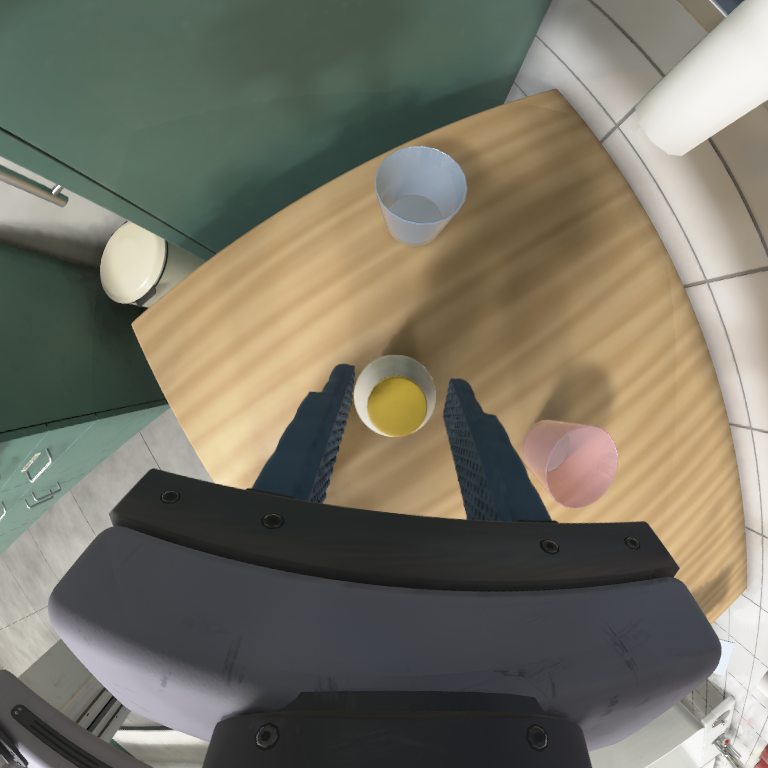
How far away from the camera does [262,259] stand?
33.9 cm

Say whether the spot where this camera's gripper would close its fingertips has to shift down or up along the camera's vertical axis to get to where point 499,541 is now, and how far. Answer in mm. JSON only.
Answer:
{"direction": "down", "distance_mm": 29}

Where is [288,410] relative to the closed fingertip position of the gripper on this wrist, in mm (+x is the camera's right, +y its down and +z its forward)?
(-101, 21, 140)

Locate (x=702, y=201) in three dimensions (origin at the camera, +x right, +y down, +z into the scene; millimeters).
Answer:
(318, -182, 243)

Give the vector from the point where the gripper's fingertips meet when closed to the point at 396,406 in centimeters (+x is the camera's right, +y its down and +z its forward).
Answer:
(-0.3, 0.8, -1.4)

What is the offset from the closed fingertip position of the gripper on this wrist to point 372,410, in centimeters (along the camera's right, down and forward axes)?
(-1.5, 1.0, -1.4)

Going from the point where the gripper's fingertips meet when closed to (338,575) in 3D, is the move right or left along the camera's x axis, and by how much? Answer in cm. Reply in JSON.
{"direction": "left", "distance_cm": 1.7}

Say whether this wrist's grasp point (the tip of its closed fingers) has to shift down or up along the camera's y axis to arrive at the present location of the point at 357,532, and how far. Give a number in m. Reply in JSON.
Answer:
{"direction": "down", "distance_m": 0.025}

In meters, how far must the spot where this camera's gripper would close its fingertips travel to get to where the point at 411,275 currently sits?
0.169

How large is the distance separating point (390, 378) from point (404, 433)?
0.030 m

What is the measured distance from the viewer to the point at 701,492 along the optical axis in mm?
352

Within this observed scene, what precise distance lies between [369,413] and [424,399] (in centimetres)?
3.0

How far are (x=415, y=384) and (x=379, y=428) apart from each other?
0.098 ft

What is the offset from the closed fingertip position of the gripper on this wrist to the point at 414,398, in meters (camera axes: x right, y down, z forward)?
(0.007, 0.003, -0.014)

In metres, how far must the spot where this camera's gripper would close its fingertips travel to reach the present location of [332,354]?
0.151

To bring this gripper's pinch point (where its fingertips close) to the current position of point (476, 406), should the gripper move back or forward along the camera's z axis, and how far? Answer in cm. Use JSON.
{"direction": "back", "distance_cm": 4.0}

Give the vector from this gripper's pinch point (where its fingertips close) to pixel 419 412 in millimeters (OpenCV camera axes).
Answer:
(10, 11, -14)

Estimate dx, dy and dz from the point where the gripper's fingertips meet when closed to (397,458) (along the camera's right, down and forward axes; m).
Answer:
(0.004, 0.067, 0.142)

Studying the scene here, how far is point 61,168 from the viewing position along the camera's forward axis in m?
0.166

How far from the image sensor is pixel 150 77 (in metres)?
0.152
